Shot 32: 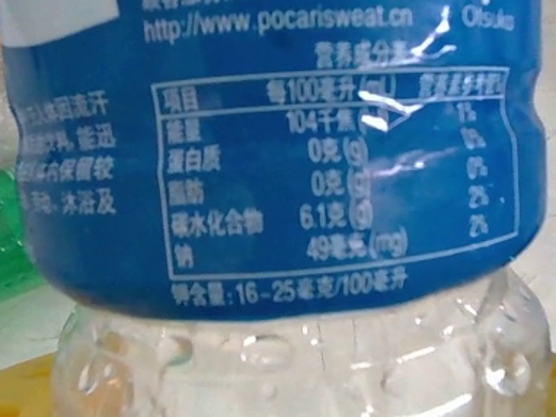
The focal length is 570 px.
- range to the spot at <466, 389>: 2 inches
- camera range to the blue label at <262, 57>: 2 inches
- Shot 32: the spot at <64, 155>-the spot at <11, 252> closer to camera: The spot at <64, 155>
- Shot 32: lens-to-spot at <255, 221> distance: 2 inches
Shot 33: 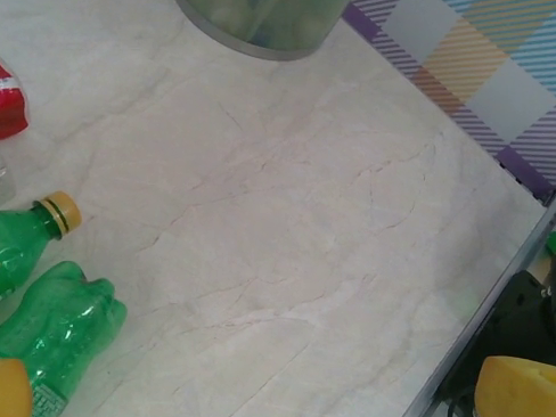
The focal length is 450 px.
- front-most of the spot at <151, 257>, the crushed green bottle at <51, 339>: The crushed green bottle at <51, 339>
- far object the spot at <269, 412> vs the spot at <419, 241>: The spot at <419, 241>
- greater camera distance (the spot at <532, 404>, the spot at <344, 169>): The spot at <344, 169>
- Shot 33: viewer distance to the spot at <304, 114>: 20 inches
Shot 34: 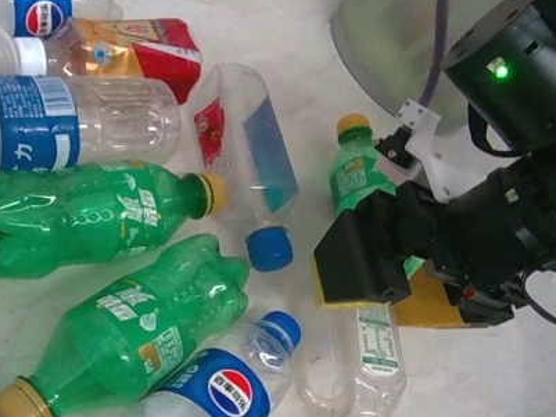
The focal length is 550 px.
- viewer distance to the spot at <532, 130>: 10 inches
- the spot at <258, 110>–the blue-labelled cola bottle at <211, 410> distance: 9 inches
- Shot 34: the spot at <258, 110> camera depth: 17 inches
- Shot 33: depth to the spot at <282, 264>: 16 inches
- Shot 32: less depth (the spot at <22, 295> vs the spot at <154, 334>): The spot at <154, 334>
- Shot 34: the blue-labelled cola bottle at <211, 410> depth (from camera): 11 inches
